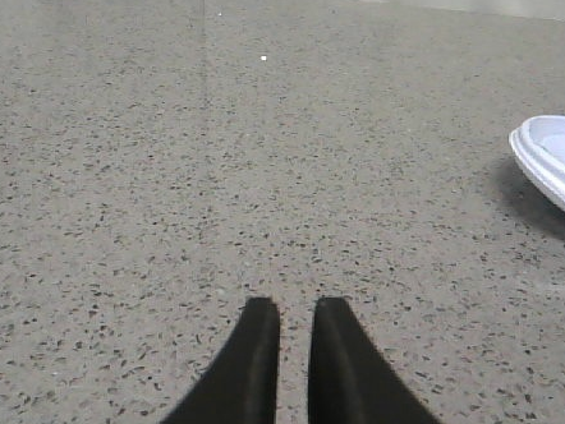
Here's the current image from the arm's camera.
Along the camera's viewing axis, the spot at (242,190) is 29 cm out.
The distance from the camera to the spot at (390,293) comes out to 23 cm.
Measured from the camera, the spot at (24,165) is 29 cm away.
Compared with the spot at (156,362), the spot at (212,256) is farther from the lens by 5 cm.
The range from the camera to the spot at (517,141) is 29 cm.
